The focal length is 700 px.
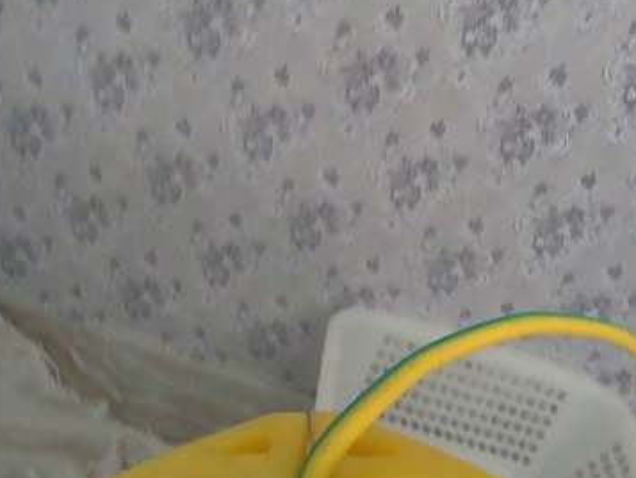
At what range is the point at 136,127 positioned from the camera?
1.700 ft

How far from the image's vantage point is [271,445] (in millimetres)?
82

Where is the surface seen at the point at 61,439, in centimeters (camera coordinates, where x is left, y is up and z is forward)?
(19.1, -14.9, 52.3)

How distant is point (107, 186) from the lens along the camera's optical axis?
1.806ft

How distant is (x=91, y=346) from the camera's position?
0.60 metres

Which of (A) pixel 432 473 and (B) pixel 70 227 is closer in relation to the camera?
(A) pixel 432 473

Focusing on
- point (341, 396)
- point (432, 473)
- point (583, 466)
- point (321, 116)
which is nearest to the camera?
point (432, 473)

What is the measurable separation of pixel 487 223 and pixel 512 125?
0.271 ft

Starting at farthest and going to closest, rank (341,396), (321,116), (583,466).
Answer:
1. (583,466)
2. (341,396)
3. (321,116)

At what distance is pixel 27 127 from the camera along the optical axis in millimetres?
526

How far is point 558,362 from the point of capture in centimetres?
60.5

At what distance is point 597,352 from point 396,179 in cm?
23.4

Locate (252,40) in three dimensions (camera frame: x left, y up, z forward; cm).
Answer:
(4.5, 13.6, 47.0)

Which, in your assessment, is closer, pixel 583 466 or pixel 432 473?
pixel 432 473

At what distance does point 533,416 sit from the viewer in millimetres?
608

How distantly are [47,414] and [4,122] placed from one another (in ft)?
0.74

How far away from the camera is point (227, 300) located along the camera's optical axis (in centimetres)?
60.4

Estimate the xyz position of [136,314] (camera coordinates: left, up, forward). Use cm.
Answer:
(16.2, -6.7, 62.5)

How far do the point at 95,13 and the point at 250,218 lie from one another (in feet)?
0.63

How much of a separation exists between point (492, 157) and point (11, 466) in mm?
405

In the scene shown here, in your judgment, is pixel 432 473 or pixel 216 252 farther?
pixel 216 252

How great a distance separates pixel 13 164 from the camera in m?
0.55

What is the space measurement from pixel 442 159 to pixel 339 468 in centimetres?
44.8
